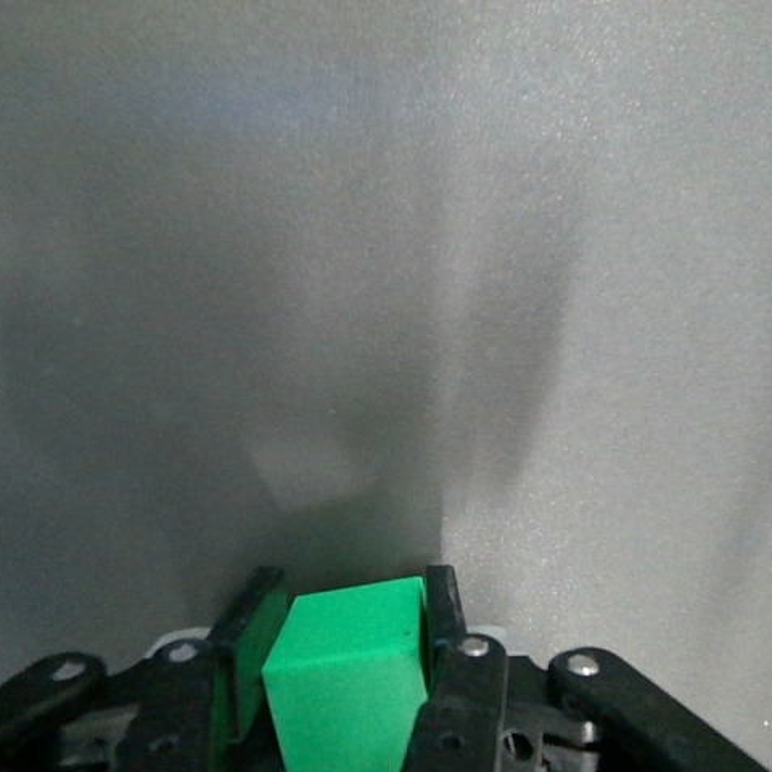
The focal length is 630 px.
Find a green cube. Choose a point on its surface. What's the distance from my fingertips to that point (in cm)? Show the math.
Where the fingertips would meet: pixel (353, 628), depth: about 16.4 cm
Green cube: pixel (343, 671), depth: about 13.0 cm
Ahead = object depth - fingertip depth = 13.0 - 16.4 = -3.4 cm
Right of the fingertips: about 0.0 cm
Down from the fingertips: about -0.4 cm
Distance = sqrt(ahead^2 + right^2 + down^2) = sqrt((-3.4)^2 + 0.0^2 + (-0.4)^2) = 3.4 cm
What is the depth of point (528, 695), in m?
0.111
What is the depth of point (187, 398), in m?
0.160
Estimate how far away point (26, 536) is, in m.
0.168
